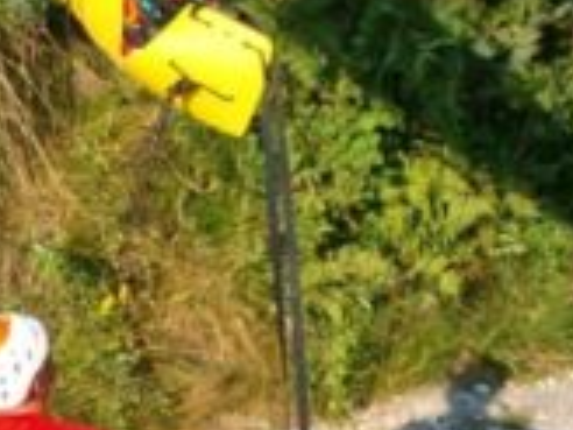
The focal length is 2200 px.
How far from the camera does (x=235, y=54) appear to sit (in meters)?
5.72

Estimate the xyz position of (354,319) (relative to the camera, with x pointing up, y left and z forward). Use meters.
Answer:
(-0.39, -0.25, 8.29)

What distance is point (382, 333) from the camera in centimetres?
841

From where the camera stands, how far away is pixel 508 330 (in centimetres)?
868

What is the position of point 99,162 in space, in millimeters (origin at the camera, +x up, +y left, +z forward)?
(193, 690, 8180)

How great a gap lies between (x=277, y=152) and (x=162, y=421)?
2420mm

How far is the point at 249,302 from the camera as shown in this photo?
26.8ft

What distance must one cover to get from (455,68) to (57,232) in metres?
1.81

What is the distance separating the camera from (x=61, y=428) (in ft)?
15.8

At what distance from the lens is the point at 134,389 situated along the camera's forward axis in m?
7.82

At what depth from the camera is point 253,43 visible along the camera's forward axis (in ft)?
18.8

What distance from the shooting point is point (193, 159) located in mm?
8293

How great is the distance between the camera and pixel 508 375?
8.67 meters

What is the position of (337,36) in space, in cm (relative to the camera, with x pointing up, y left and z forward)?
(70, -20, 873)
